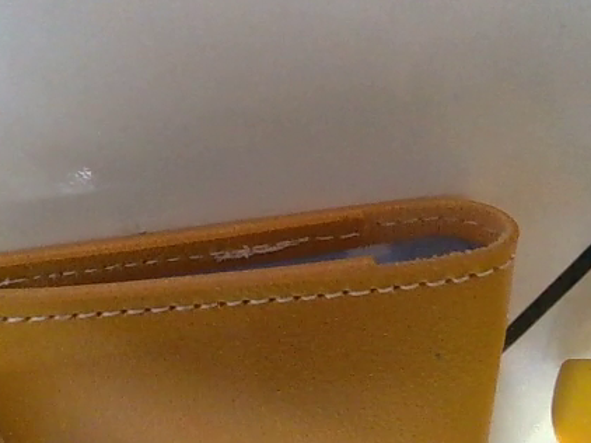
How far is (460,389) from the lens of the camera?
7.8 centimetres

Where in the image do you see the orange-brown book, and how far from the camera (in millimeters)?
(242, 379), 75 millimeters

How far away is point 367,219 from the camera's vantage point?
78 millimetres

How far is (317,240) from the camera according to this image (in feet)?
0.260

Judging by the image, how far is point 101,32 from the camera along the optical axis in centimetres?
6.1

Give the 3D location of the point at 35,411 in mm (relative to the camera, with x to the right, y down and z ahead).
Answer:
(-37, 27, 78)

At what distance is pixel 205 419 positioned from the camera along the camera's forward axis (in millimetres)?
79

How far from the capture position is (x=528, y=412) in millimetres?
111

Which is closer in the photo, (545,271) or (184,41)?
(184,41)

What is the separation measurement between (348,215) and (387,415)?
2.9 centimetres

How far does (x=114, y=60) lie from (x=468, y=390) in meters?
0.063

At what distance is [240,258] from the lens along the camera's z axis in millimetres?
79

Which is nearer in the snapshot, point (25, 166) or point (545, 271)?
point (25, 166)

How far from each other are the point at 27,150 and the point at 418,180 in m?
0.052

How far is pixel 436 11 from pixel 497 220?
2.9 centimetres

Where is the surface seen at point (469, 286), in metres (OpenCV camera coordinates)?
(0.021, 0.008, 0.069)

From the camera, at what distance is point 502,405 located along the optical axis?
0.109m

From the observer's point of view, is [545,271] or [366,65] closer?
[366,65]
